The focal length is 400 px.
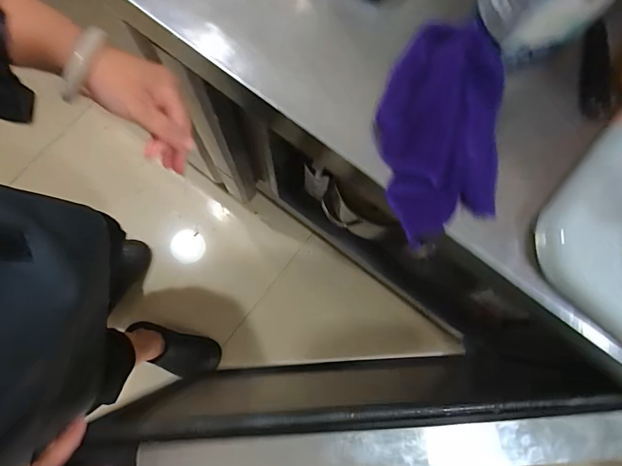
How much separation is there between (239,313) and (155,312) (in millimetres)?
232

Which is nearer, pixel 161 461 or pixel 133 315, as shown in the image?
pixel 161 461

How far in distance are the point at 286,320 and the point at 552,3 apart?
973 mm

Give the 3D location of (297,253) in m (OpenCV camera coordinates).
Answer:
(-0.040, 0.061, 1.191)

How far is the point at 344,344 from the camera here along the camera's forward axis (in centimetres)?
114.9

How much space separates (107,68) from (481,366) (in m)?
0.961

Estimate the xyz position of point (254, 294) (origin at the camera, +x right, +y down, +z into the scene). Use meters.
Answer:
(-0.166, 0.179, 1.171)

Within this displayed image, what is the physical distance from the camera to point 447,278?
985mm

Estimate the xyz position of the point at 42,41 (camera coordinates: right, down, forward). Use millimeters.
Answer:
(-201, -143, 300)

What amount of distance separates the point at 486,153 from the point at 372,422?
0.286 meters

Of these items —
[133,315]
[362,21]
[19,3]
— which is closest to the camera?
[19,3]

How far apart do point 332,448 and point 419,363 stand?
609mm

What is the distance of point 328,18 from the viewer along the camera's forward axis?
0.458 m

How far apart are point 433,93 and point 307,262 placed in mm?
859

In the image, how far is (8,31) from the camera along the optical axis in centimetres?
29.3

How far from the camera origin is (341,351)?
3.752 ft

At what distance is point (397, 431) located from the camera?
0.400 meters

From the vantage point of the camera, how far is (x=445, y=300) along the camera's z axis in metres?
0.990

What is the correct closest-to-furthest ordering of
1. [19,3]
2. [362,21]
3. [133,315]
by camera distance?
[19,3]
[362,21]
[133,315]

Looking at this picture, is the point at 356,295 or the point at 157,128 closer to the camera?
the point at 157,128

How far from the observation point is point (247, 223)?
3.931ft

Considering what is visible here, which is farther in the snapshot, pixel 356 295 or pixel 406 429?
pixel 356 295

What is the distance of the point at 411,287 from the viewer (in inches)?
39.66
